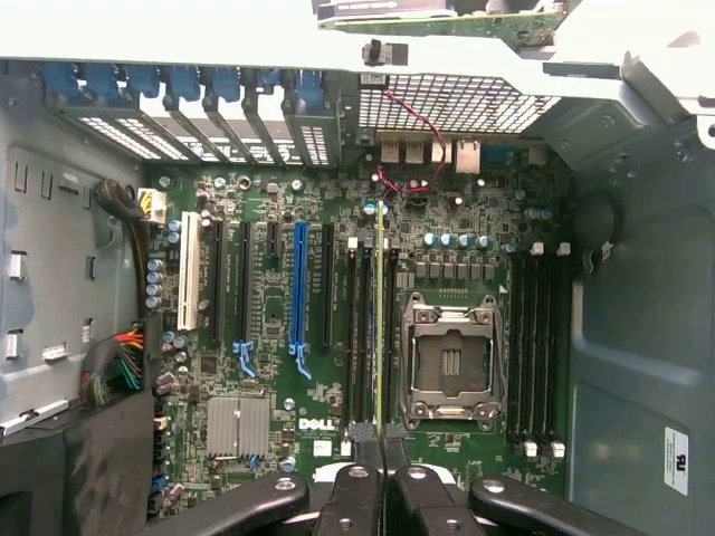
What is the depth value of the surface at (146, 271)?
33.1 cm from the camera.
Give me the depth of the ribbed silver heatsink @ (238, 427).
That's 32.3 cm.
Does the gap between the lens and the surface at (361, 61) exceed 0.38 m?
No.
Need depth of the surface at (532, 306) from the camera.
The surface at (532, 306) sits about 33.4 cm away.
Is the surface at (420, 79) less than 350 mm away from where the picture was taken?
Yes.
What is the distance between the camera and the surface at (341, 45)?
Somewhere near 18.5 cm.
